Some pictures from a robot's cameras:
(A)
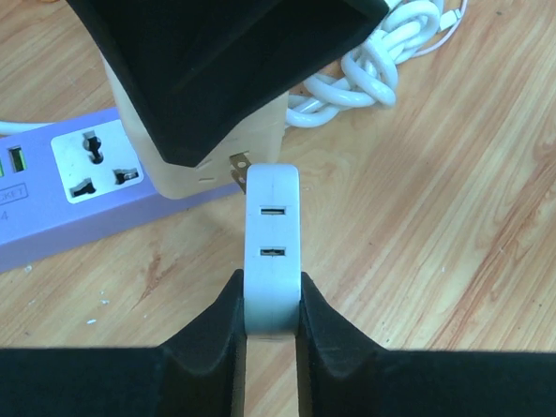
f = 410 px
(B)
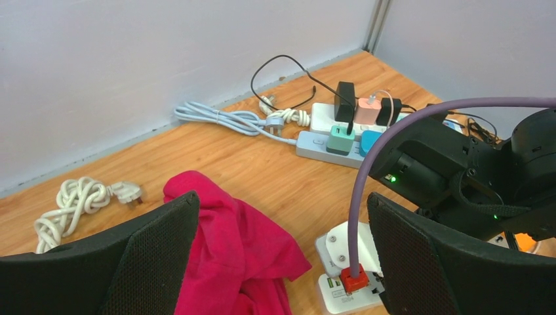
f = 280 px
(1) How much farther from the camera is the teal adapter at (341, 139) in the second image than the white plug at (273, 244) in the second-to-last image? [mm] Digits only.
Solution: 355
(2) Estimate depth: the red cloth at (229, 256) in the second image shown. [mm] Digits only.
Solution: 315
